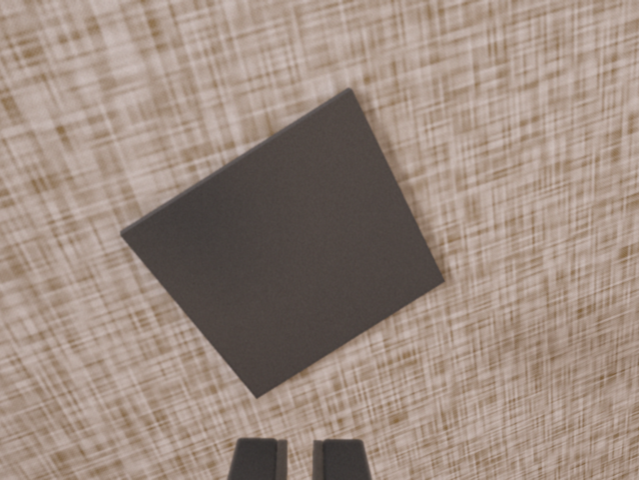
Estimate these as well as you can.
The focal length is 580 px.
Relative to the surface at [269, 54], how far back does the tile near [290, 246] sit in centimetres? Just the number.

2.1

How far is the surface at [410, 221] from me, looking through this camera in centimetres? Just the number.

16.7

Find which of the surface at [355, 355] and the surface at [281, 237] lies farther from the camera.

surface at [355, 355]

